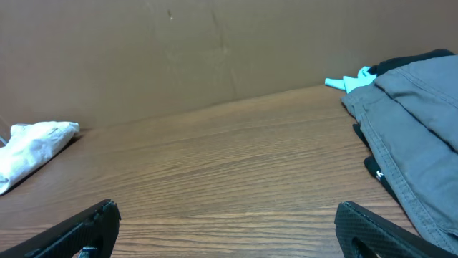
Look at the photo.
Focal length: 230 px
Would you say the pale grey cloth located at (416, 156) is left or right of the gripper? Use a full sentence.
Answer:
Relative to the gripper, the pale grey cloth located at (416, 156) is on the right.
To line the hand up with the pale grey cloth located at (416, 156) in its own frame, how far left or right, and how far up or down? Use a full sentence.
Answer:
To center the pale grey cloth located at (416, 156) on the tool axis, the gripper moves 224 mm to the right and 73 mm down.
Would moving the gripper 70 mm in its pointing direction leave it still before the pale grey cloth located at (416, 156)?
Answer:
yep
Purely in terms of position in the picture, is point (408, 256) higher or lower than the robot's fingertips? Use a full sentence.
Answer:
Point (408, 256) is lower in the picture.
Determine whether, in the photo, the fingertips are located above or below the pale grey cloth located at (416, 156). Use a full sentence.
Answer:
The fingertips appear below the pale grey cloth located at (416, 156) in the photo.
